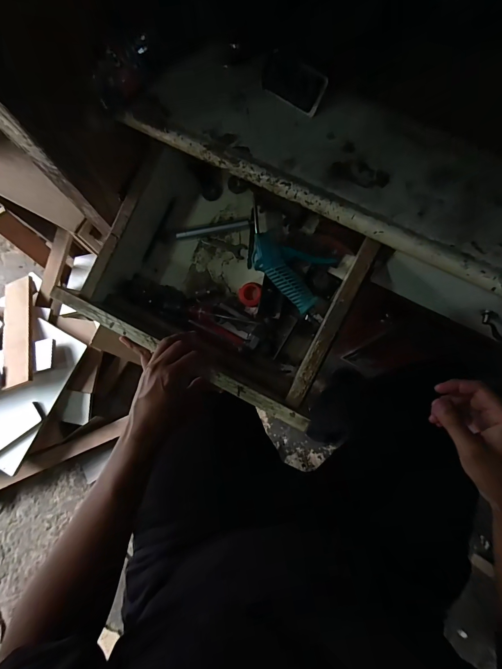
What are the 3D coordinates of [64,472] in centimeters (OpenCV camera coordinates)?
(-67.3, 49.9, 117.4)

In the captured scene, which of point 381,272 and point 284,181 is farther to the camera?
point 381,272

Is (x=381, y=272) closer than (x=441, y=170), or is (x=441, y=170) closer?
(x=441, y=170)

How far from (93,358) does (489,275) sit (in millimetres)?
1102

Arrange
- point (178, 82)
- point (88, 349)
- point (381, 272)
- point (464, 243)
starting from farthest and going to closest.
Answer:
1. point (88, 349)
2. point (381, 272)
3. point (178, 82)
4. point (464, 243)

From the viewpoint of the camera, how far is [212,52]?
1.307 ft

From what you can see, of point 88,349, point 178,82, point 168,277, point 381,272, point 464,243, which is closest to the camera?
point 464,243

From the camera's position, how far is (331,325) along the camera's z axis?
0.421 meters

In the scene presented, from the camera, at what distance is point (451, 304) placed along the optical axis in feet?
1.501

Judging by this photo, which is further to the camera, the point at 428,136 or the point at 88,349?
the point at 88,349

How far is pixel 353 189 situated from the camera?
372 mm

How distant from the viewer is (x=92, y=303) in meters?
0.467

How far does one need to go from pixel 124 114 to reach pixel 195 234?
18.0cm

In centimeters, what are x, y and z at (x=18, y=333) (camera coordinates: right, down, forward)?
(-76.6, -0.5, 106.9)

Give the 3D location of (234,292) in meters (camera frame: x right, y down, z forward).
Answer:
(-0.027, -0.068, 0.524)

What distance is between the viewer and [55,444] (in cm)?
109.9

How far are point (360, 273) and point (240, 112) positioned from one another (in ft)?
0.814

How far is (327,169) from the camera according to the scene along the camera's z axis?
0.378 metres

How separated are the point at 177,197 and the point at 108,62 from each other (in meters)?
0.191

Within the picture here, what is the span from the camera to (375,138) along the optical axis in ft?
1.238

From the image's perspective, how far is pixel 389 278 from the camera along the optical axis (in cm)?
47.7

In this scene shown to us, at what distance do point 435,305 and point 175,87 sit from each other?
0.451 meters

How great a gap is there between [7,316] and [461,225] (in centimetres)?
129.0
